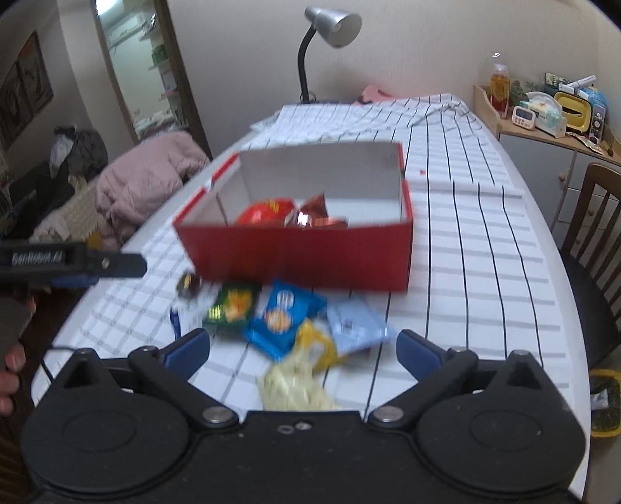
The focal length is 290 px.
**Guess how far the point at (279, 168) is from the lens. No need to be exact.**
47 cm

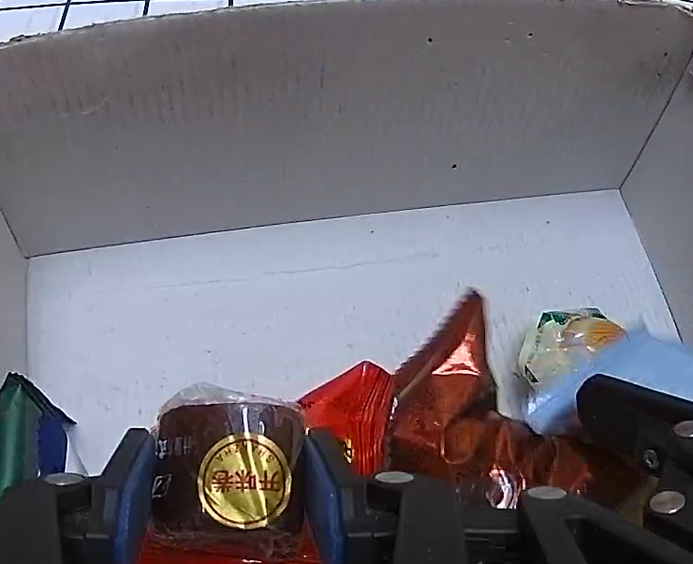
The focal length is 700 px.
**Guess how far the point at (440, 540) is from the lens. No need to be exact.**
9 cm

